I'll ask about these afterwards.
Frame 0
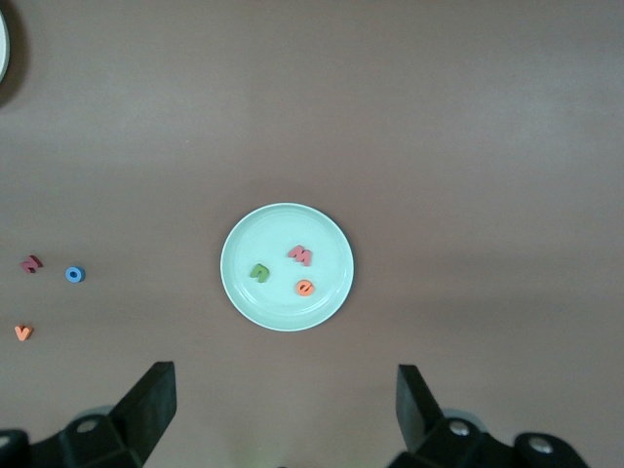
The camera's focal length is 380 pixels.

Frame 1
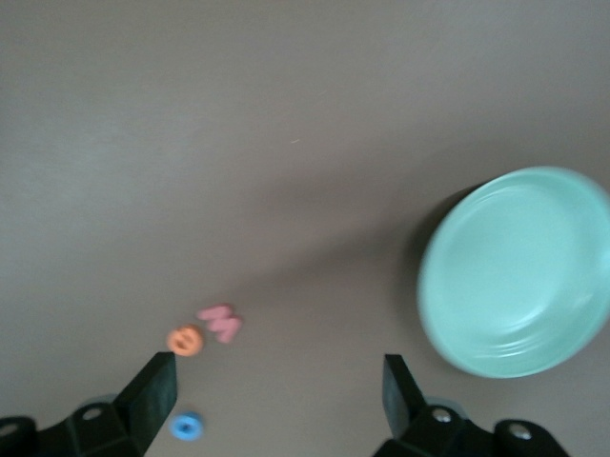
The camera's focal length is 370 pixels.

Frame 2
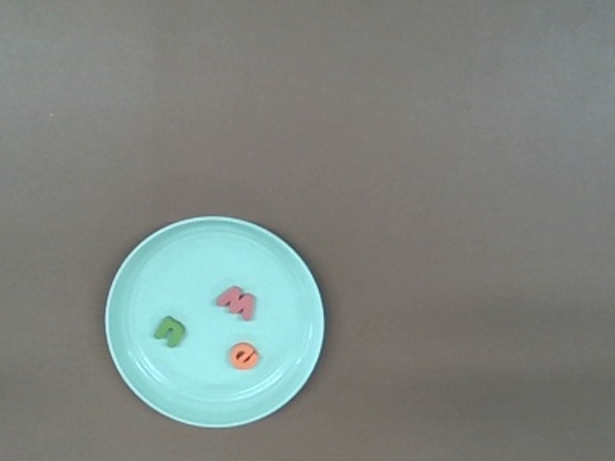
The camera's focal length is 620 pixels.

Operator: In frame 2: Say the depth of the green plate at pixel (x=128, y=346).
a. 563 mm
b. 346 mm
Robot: a.
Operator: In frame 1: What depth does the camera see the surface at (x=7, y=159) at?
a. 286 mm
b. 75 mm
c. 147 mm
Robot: a.
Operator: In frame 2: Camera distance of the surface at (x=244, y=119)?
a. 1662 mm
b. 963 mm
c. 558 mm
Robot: c.
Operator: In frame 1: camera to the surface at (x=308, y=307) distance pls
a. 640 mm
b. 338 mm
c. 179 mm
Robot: b.
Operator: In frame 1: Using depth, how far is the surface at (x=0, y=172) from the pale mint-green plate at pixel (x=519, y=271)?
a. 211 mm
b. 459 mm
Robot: b.
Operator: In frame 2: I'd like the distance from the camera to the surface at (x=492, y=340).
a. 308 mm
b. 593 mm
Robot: b.
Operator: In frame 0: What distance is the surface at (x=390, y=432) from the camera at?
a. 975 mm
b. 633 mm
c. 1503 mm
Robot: b.
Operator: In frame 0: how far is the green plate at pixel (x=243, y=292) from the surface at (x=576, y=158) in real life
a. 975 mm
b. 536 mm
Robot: b.
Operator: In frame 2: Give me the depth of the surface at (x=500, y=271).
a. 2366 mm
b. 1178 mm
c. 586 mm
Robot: c.
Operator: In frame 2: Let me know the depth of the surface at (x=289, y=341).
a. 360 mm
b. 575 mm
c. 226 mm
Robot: b.
